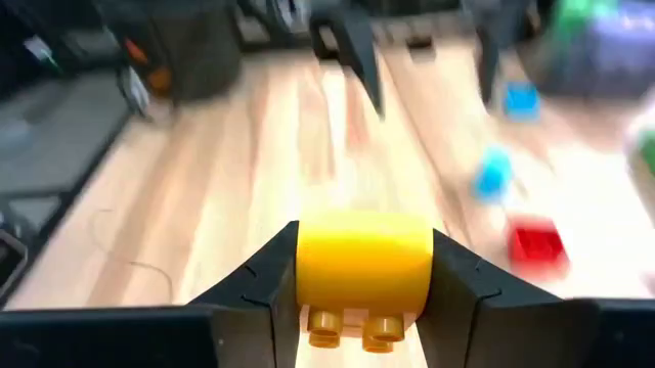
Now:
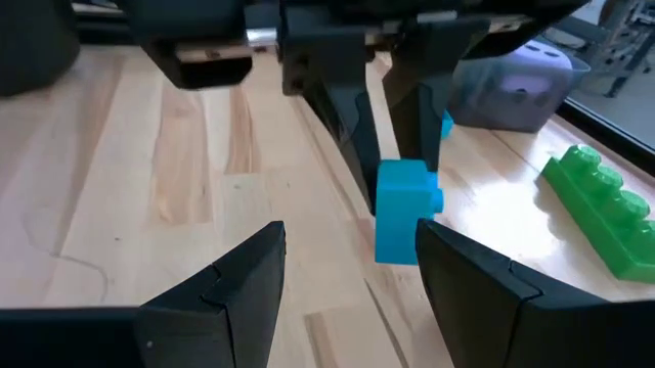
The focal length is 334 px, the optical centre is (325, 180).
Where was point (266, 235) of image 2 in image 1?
on the gripper
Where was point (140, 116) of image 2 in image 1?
[285, 112]
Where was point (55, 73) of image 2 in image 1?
[231, 86]
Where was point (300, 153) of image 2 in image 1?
[400, 135]
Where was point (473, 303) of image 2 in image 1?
on the gripper
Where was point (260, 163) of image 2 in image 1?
[370, 143]
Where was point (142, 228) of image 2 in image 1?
[294, 187]
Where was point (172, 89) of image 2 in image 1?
[304, 90]
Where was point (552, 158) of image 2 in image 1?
[653, 131]
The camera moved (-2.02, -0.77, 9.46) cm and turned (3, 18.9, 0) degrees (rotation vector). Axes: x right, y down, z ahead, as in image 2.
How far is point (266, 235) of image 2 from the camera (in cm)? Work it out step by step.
Same point in image 1: it moves with the camera, so can't triangulate
Depth by eye ≈ 9.2 cm
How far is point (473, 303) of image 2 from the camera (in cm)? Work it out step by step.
Same point in image 1: it moves with the camera, so can't triangulate
Depth by eye ≈ 7.2 cm
